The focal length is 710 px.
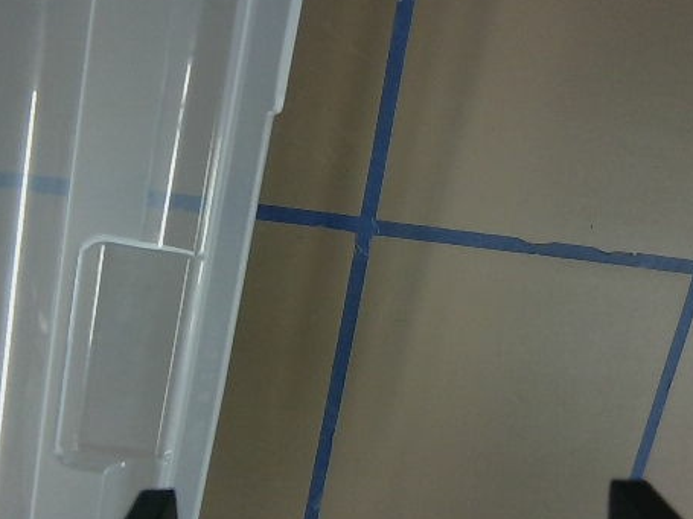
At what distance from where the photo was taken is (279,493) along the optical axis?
492 mm

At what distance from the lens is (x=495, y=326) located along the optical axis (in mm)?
481

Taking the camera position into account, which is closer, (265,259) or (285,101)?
(285,101)

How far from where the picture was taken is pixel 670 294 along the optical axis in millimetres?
497

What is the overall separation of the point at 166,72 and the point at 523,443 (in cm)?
35.0

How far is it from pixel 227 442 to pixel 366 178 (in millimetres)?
198

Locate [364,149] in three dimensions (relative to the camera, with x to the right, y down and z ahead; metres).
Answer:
(0.011, -0.067, 0.430)

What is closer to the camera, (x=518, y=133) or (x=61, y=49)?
(x=61, y=49)

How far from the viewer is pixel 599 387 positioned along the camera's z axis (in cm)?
50.9

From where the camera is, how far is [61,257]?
41.9 centimetres

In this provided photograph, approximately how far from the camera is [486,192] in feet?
1.481

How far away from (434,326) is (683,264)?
17.9 centimetres

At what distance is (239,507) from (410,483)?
0.395 ft

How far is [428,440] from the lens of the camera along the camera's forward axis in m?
0.499

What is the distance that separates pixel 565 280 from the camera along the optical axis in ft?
1.573

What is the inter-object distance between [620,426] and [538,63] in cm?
27.2

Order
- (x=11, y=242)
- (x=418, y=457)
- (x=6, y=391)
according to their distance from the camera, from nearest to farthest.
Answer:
(x=11, y=242) → (x=6, y=391) → (x=418, y=457)

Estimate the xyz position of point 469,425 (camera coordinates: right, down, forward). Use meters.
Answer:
(0.086, 0.116, 0.501)

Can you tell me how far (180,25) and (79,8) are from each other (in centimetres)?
5.4

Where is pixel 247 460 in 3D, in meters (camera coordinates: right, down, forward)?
(-0.067, 0.136, 0.480)

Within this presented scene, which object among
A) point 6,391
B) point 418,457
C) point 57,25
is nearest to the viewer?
point 57,25

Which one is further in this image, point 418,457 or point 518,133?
point 418,457

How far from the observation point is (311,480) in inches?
19.40
